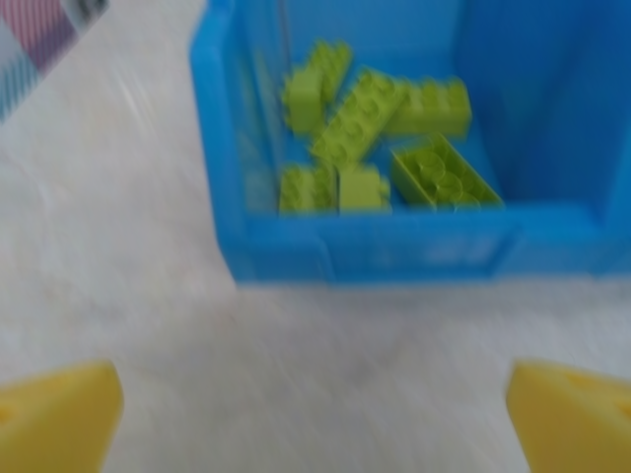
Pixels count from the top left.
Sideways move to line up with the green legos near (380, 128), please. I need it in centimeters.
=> 4.1 to the right
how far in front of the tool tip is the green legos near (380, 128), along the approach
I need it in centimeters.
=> 16.3
